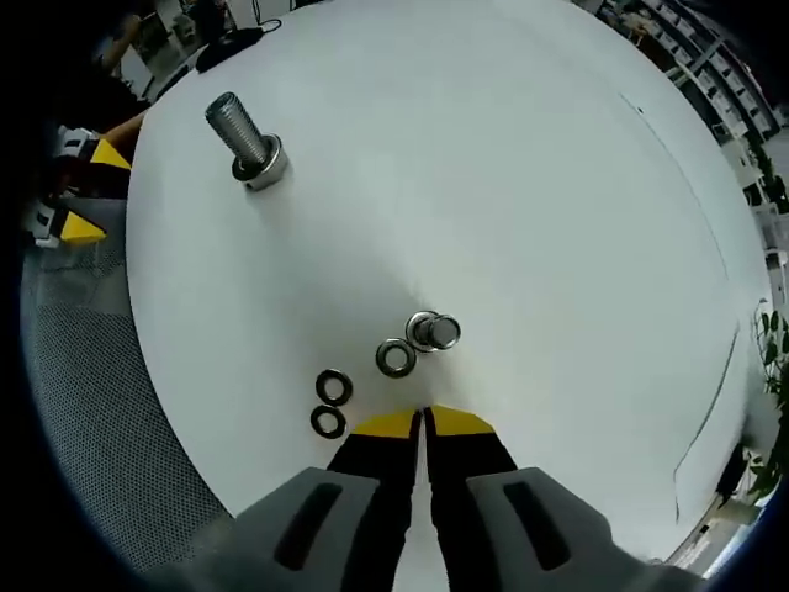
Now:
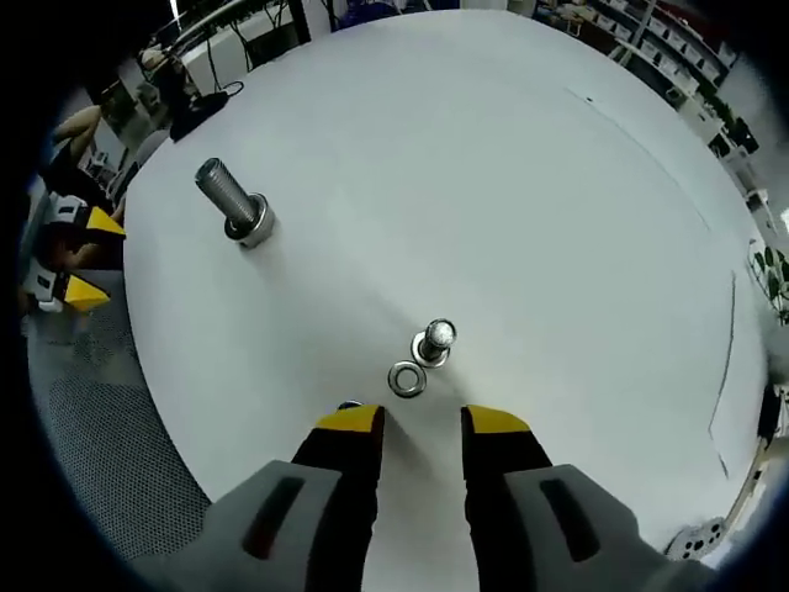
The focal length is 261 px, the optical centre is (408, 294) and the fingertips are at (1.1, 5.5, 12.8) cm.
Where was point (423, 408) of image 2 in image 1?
[407, 389]
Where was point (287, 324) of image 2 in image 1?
[283, 280]
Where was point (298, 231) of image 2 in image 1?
[311, 181]
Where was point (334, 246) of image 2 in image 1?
[345, 202]
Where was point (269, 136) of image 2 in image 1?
[297, 77]
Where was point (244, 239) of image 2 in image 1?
[251, 181]
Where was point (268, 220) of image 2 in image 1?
[279, 163]
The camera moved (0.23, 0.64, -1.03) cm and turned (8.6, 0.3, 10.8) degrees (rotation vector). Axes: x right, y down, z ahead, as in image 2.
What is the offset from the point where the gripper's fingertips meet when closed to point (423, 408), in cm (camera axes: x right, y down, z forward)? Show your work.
Match in image 1: (407, 389)
Lens distortion: small
With the camera's turn undone = (407, 389) rotated by (-8.6, -0.3, -10.8) degrees = (428, 435)
Disparity in y = 435 − 408 = 27 px
Pixels from centre = 435 − 294 = 141 px
Depth = (focal length × move down − pixels from centre × move ahead) ÷ disparity = (261 × 0.64 − 141 × (-1.03)) ÷ 27 = (167.04 − (-145.23)) ÷ 27 = 312.27 ÷ 27 = 11.6 cm
Right of the camera ≈ 0.7 cm
Down from the camera ≈ 5.4 cm
From the fingertips = (right, down, depth) − fingertips = (0.7, 5.4, 11.6) − (1.1, 5.5, 12.8) = (-0.4, -0.1, -1.2) cm
Between the fingers? yes
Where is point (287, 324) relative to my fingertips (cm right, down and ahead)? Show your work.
Match in image 1: (283, 280)
Lens distortion: too large to triangulate
Depth by eye ≈ 13.9 cm
Right of the camera ≈ -7.0 cm
Down from the camera ≈ 1.8 cm
From the fingertips = (right, down, depth) − fingertips = (-7.0, 1.8, 13.9) − (1.1, 5.5, 12.8) = (-8.1, -3.7, 1.1) cm
Between the fingers? no
